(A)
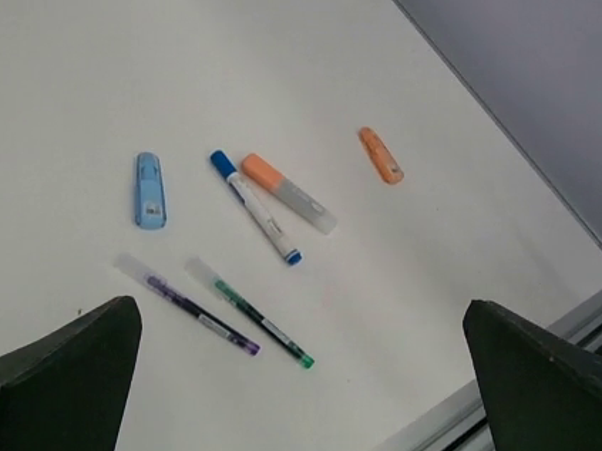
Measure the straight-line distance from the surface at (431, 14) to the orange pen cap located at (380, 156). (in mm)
470 mm

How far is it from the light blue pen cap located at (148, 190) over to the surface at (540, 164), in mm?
676 mm

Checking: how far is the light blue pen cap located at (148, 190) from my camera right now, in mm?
513 mm

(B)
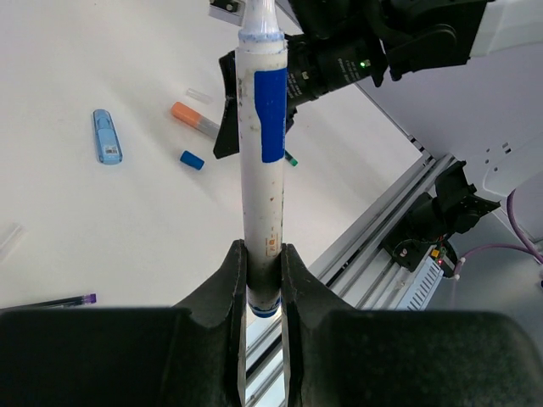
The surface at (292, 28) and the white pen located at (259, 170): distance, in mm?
791 mm

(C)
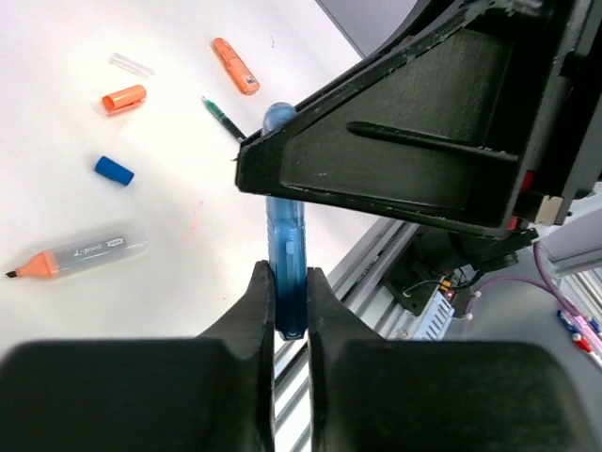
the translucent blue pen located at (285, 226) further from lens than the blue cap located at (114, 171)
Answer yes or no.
No

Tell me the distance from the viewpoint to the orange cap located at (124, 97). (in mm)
363 mm

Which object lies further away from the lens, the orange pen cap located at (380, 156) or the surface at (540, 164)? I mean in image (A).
The surface at (540, 164)

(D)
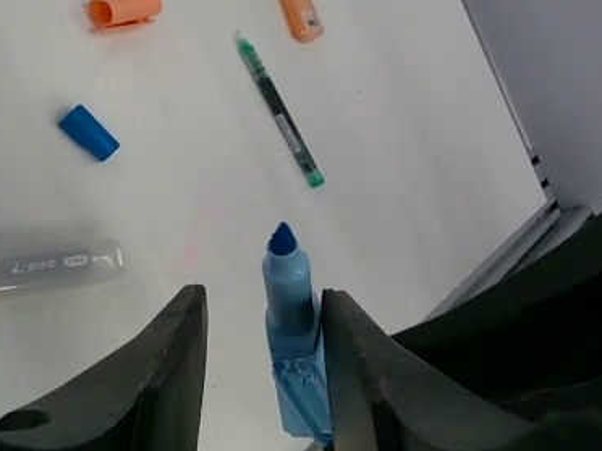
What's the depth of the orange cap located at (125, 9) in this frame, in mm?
359 mm

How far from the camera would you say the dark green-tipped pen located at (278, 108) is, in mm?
445 mm

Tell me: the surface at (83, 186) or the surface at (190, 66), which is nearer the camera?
The surface at (83, 186)

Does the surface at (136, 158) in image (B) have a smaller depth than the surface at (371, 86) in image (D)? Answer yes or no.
Yes

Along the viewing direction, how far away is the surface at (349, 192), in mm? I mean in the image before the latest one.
112 mm

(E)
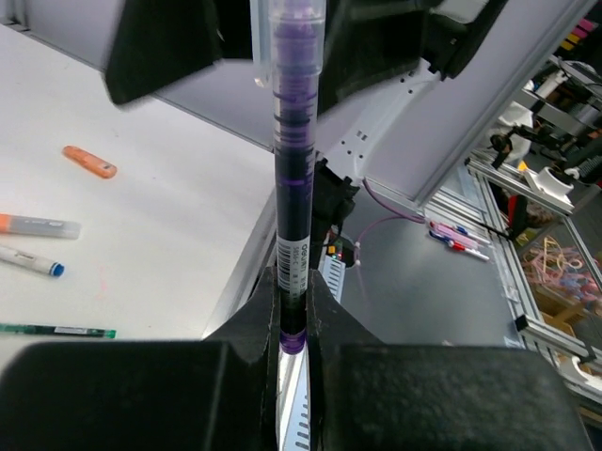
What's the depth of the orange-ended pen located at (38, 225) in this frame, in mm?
454 mm

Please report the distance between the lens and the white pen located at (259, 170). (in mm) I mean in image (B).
107 mm

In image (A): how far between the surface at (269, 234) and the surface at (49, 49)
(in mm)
300 mm

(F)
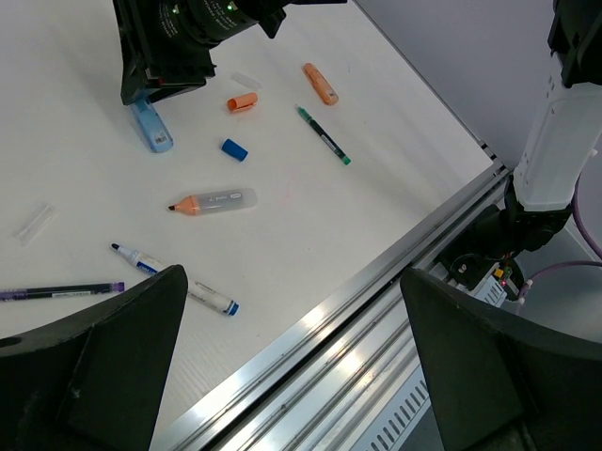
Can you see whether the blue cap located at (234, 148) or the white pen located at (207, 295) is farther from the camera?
The blue cap

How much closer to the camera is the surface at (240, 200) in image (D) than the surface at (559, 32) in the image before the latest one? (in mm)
245 mm

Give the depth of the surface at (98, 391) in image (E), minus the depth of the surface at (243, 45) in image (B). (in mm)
-56 mm

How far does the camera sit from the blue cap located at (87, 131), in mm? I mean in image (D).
332 mm

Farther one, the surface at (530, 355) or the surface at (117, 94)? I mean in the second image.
The surface at (117, 94)

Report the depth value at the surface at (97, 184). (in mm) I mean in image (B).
395 mm

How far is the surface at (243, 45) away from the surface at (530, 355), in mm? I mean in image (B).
87 mm

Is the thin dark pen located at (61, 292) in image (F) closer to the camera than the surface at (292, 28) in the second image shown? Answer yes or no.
Yes

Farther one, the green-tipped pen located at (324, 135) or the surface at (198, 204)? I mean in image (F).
The green-tipped pen located at (324, 135)

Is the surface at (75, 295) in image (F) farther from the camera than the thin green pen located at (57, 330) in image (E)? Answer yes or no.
No

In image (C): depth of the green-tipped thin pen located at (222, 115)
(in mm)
435 mm

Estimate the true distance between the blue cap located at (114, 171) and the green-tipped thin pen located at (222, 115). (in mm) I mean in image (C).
150 mm

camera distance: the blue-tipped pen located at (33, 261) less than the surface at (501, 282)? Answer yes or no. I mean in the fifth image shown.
Yes

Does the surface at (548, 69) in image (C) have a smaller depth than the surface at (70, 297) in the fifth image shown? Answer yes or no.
Yes

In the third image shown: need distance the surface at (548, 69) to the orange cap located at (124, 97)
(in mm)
372 mm

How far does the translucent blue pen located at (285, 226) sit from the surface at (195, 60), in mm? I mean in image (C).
409 mm

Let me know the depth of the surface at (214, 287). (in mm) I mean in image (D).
377 mm

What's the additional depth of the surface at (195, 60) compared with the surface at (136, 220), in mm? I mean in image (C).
110 mm

